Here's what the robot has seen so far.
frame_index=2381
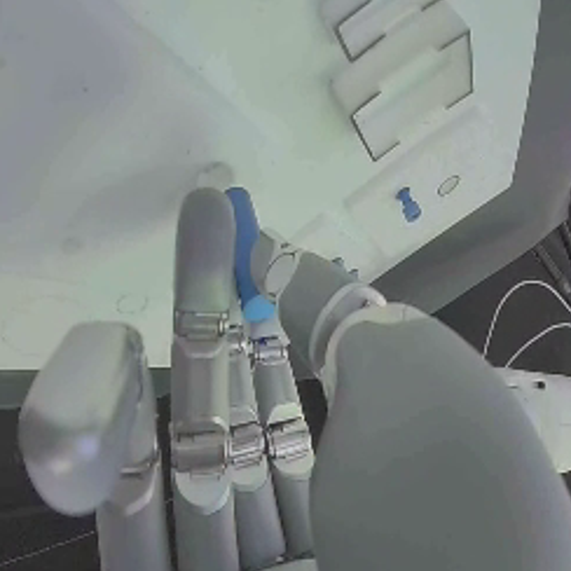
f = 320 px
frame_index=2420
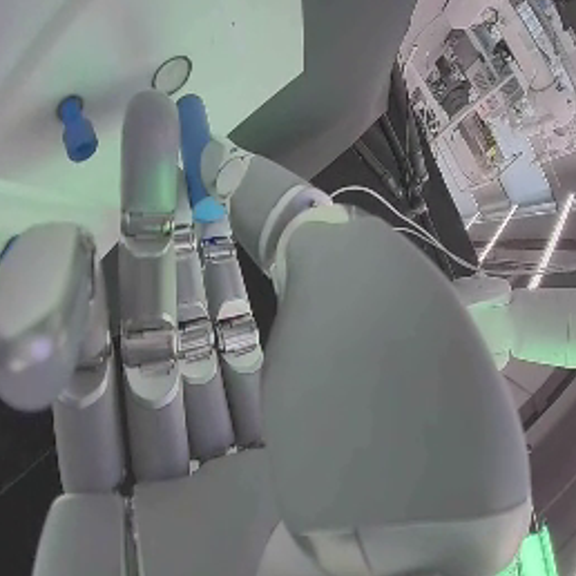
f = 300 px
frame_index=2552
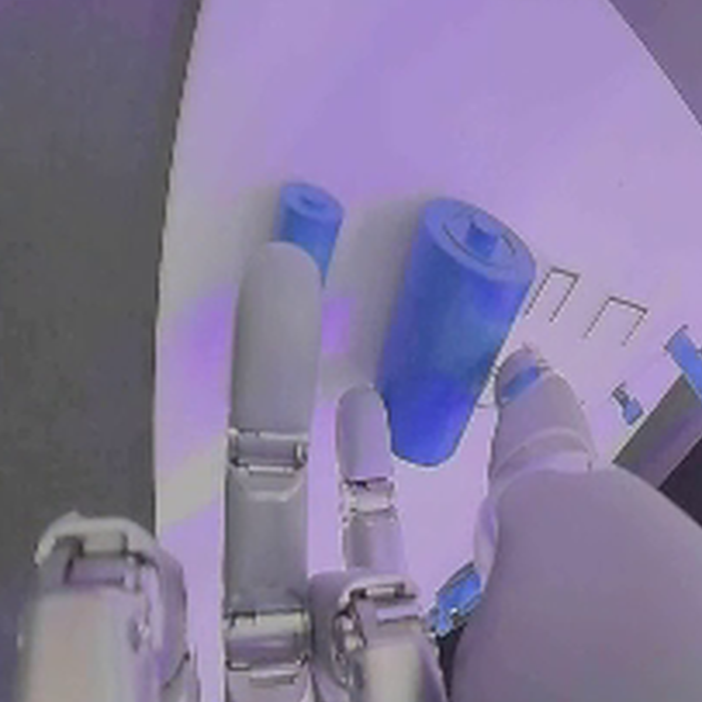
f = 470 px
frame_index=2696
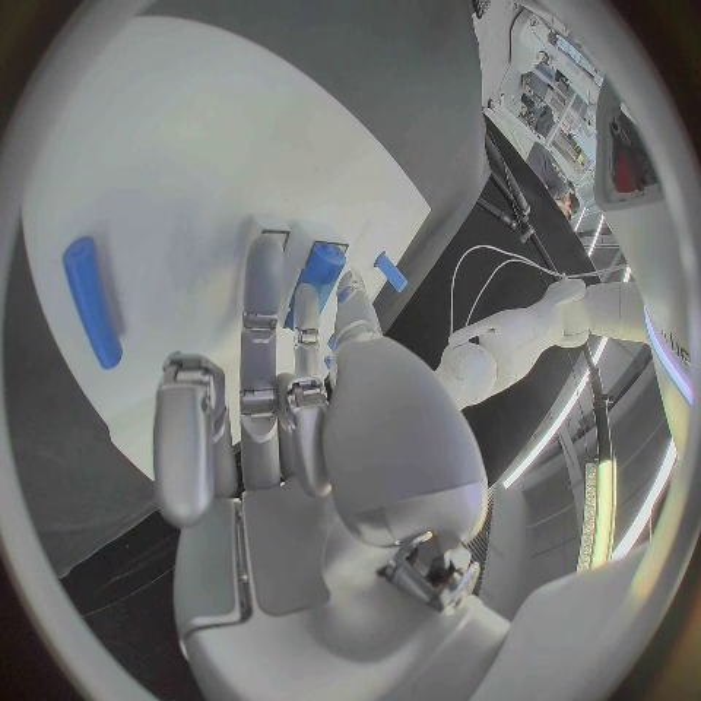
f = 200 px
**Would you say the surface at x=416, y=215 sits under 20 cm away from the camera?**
no

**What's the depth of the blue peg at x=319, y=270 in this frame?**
12.6 cm

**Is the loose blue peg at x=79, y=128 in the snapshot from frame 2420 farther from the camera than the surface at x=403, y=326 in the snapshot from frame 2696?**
no

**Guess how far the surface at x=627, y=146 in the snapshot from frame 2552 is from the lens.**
14.6 cm

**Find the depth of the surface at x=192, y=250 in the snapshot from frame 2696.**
7.6 cm

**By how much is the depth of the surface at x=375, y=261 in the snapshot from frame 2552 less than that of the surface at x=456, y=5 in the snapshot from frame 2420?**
166.4 cm

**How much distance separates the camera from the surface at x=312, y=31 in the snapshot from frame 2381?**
12.5 cm

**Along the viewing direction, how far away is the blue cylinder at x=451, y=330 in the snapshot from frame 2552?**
11.9 cm

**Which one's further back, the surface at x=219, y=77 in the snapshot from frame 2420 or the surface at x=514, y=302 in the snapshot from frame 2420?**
the surface at x=514, y=302 in the snapshot from frame 2420

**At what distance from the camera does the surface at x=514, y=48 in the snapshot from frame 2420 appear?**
194.0 cm

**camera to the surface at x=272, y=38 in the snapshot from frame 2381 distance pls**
12.3 cm

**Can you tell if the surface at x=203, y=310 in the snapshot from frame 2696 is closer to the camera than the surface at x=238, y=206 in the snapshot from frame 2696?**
no

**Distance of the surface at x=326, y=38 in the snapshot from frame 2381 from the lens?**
13.0 cm

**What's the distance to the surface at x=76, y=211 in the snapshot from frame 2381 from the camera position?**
14.3 cm

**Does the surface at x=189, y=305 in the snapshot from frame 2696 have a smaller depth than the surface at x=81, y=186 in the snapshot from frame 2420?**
yes

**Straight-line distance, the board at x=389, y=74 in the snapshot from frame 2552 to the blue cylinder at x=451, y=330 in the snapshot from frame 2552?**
5.2 cm

